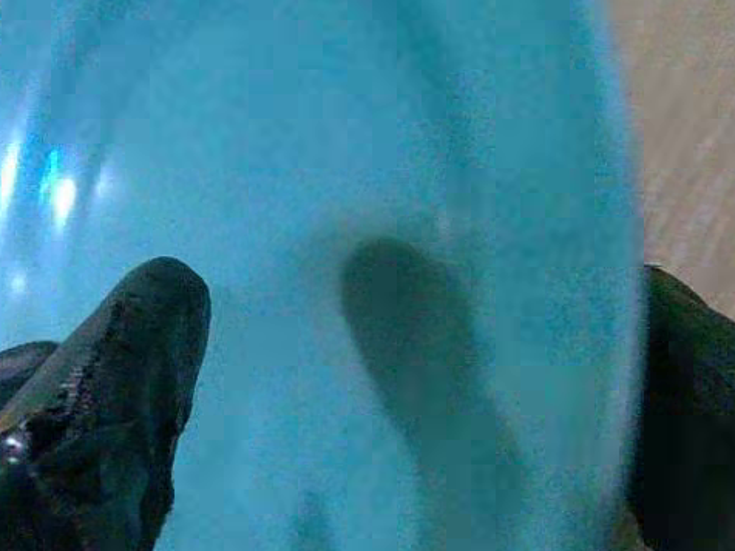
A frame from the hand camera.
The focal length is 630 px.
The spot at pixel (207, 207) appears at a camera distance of 15 centimeters.
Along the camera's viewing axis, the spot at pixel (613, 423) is 7 centimeters out.
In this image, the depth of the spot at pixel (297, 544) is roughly 12 centimeters.
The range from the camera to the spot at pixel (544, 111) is 7 centimeters.
